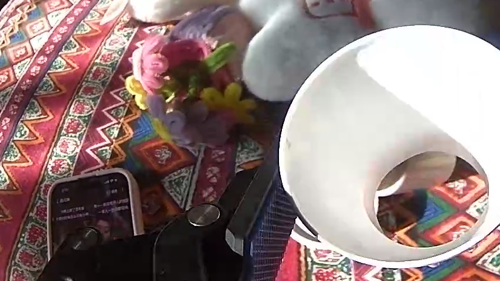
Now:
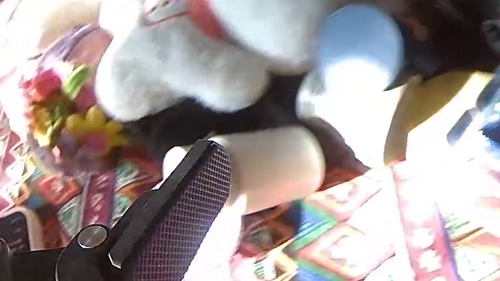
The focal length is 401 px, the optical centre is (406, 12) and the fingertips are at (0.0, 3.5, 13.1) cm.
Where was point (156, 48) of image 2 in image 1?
[321, 40]
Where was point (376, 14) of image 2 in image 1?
out of view
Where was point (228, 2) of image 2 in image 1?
[398, 11]
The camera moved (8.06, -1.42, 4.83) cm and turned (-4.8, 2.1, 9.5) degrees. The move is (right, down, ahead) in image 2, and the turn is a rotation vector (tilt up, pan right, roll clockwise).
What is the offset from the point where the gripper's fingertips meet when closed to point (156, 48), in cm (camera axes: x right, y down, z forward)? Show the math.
In image 1: (321, 40)
Lens distortion: too large to triangulate
Estimated depth ≈ 19.3 cm
Right of the camera ≈ -14.0 cm
Down from the camera ≈ 2.0 cm
From the fingertips = (right, down, depth) - fingertips = (-14.0, 2.0, 19.3) - (0.0, 3.5, 13.1) = (-14.0, -1.5, 6.2) cm
Between the fingers? no
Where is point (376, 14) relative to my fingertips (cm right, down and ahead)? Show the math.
In image 1: out of view, so can't triangulate
Estimated depth ≈ 20.6 cm
Right of the camera = (x - centre x) × depth / focal length = (376 - 406) × 20.6 / 401 = -1.5 cm
Down from the camera = (y - centre y) × depth / focal length = (14 - 12) × 20.6 / 401 = 0.1 cm
From the fingertips = (right, down, depth) - fingertips = (-1.5, 0.1, 20.6) - (0.0, 3.5, 13.1) = (-1.5, -3.4, 7.5) cm
Between the fingers? no
